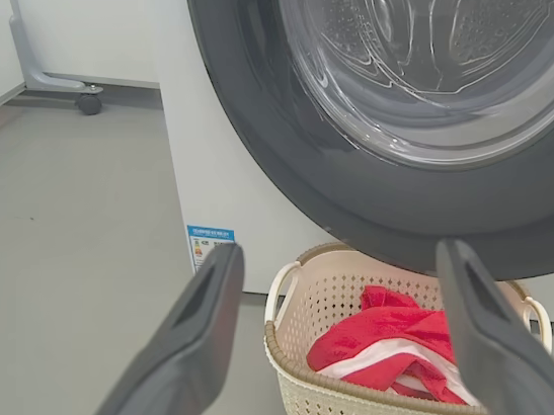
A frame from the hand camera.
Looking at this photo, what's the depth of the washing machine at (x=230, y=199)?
about 61.7 cm

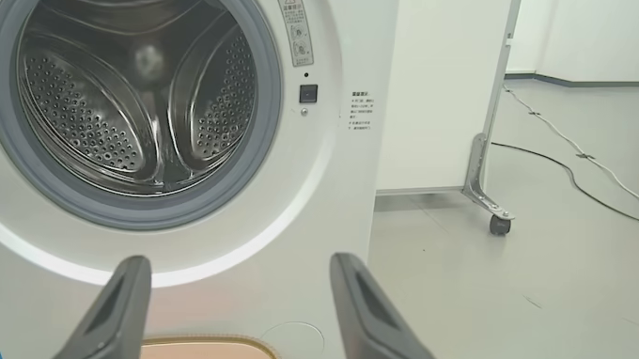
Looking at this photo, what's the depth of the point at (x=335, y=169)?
about 55.6 cm

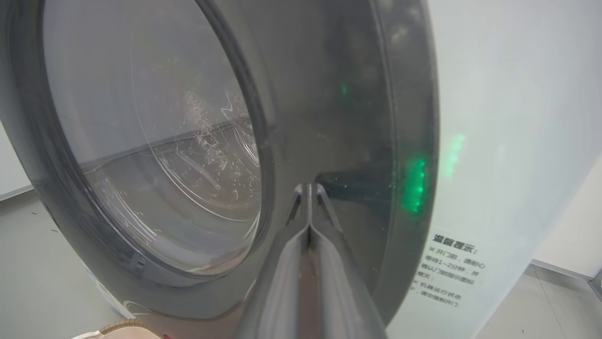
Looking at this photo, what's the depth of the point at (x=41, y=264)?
about 53.6 cm

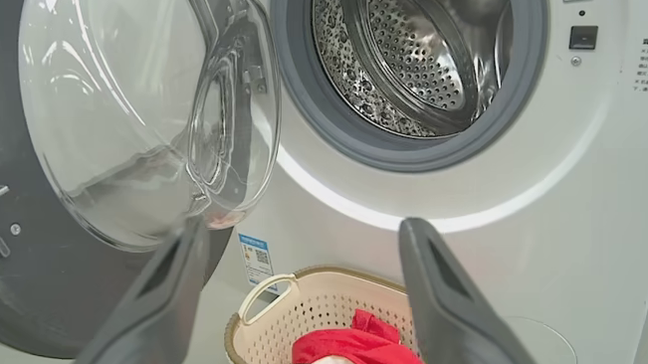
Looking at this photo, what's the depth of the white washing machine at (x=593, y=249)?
about 47.4 cm

